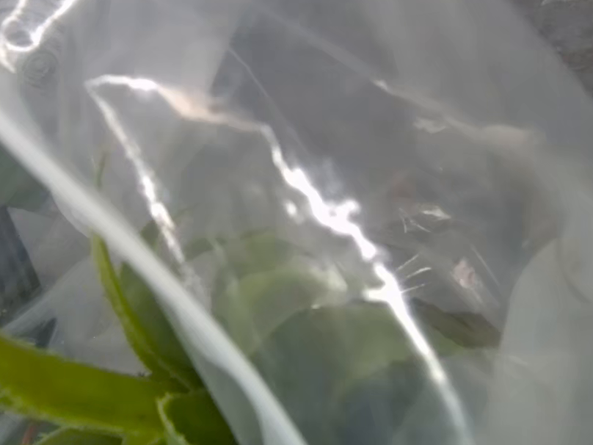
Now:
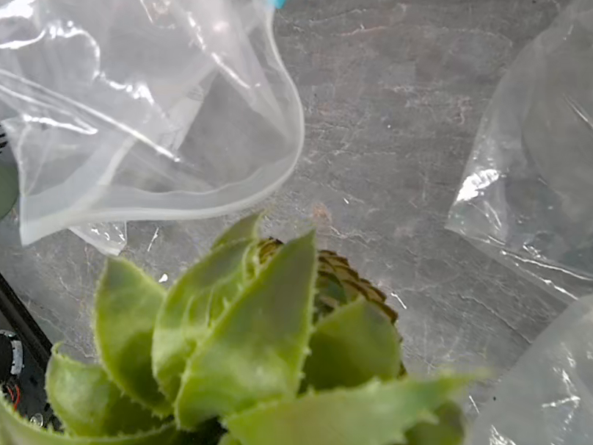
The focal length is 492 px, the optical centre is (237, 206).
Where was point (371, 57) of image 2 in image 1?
out of view
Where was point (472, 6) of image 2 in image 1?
out of view
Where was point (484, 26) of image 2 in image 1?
out of view
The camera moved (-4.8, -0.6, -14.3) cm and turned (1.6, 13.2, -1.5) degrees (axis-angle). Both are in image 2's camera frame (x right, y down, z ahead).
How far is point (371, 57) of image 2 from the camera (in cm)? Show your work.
Same point in image 1: out of view, so can't triangulate
Estimated depth ≈ 46.1 cm
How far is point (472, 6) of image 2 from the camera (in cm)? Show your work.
Same point in image 1: out of view, so can't triangulate
Estimated depth ≈ 42.8 cm
